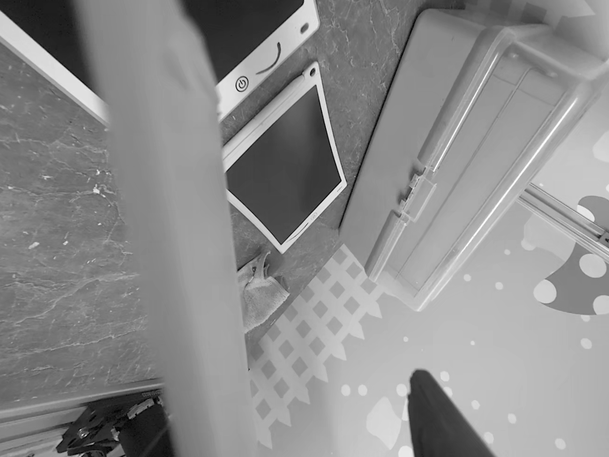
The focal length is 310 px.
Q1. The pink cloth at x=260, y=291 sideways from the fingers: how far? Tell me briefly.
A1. Estimate: 0.082 m to the left.

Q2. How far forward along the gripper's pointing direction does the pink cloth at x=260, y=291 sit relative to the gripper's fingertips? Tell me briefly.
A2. 0.315 m.

